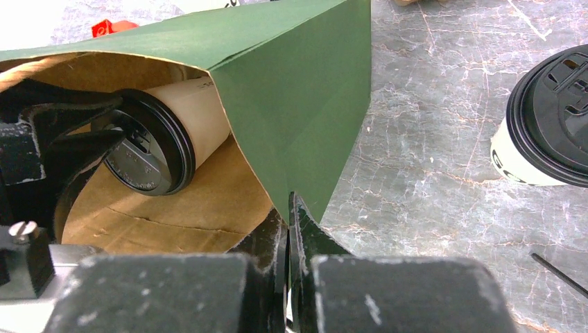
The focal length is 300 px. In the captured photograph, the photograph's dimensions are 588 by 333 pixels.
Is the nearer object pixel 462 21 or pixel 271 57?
pixel 271 57

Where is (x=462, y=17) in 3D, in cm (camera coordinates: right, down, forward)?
(18.3, -16.2, 32.1)

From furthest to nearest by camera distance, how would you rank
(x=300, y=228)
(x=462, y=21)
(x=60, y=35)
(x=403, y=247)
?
(x=60, y=35) → (x=462, y=21) → (x=403, y=247) → (x=300, y=228)

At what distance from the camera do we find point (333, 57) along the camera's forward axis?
0.201 meters

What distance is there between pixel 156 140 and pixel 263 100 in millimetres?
115

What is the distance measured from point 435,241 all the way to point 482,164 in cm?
8.9

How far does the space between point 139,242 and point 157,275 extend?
0.681 feet

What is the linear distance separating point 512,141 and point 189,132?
0.222 m

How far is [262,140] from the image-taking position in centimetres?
12.1

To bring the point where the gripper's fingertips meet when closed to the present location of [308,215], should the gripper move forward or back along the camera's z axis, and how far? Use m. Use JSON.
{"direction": "back", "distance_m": 0.037}

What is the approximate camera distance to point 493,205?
0.920 feet

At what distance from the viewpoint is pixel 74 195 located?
0.551 feet

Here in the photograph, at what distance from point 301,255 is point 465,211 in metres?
0.268

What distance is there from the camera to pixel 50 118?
0.136 metres

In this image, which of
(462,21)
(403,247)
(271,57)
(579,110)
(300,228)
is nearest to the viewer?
(300,228)

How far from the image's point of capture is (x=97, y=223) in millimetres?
228

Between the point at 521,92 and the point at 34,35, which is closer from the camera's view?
the point at 521,92

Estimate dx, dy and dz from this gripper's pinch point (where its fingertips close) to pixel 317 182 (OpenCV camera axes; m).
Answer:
(0.016, -0.008, 0.029)

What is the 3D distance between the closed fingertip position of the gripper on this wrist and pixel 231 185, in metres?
0.113

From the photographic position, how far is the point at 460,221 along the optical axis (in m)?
0.287

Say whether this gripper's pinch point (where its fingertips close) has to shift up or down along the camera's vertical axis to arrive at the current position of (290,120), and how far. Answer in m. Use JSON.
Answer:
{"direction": "up", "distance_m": 0.039}

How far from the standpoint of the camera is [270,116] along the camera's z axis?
127mm

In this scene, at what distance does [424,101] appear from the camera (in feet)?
1.045

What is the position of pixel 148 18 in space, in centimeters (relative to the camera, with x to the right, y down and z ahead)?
(-23.7, -24.4, 48.7)

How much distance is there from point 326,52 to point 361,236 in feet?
0.656

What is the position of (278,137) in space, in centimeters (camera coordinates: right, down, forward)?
(-0.6, -1.4, 13.4)
